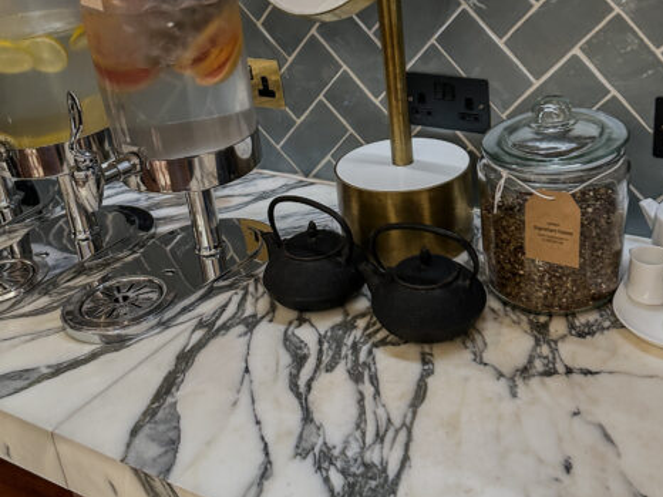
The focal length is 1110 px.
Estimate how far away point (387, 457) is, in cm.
107.9
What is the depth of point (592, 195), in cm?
121.1
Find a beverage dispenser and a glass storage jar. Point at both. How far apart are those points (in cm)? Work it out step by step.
Beverage dispenser: pixel (162, 60), depth ≈ 128.3 cm
Glass storage jar: pixel (555, 207), depth ≈ 119.8 cm
Gap in the image plane ≈ 47.3 cm
Depth gap = 128.3 − 119.8 = 8.5 cm
Total distance = √(gap in the image plane² + depth gap²) = √(47.3² + 8.5²) = 48.1 cm
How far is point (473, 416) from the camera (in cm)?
112.1
